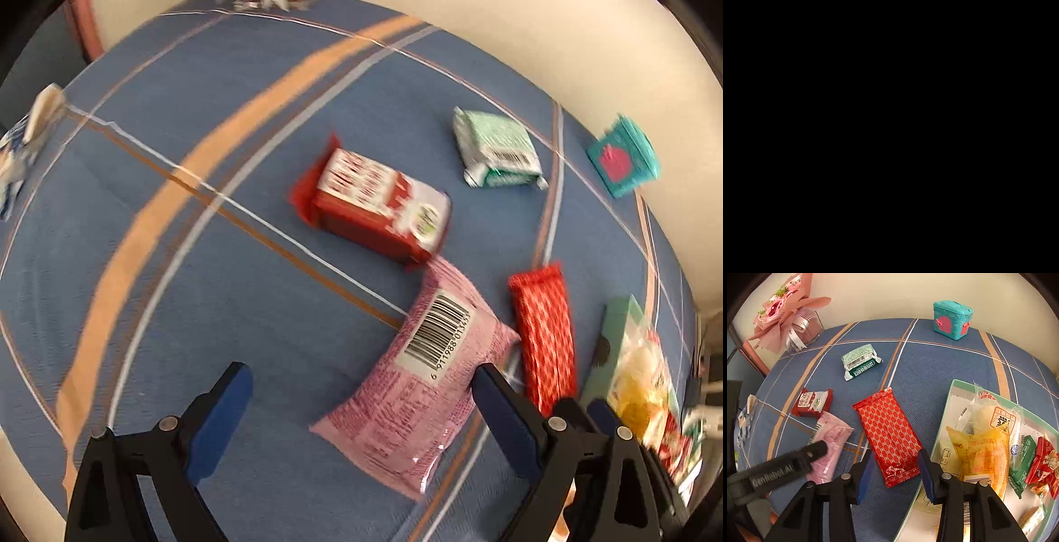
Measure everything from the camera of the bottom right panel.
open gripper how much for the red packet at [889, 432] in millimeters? 55
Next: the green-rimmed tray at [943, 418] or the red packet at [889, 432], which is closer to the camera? green-rimmed tray
